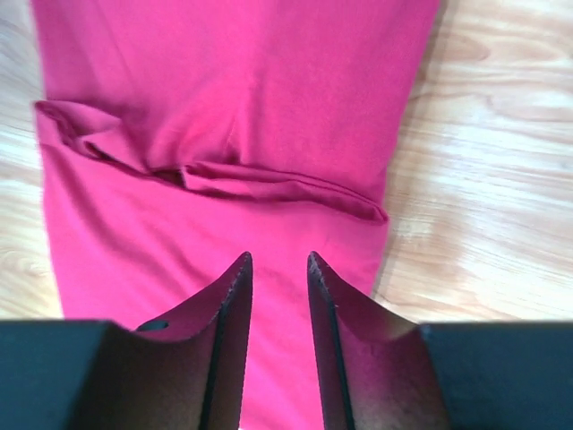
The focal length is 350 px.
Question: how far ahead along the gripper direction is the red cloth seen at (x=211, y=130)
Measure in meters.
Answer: 0.075

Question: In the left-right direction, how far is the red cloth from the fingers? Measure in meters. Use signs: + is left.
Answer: 0.038

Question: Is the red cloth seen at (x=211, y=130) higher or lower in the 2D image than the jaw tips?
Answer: higher

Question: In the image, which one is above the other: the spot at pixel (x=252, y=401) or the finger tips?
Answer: the finger tips

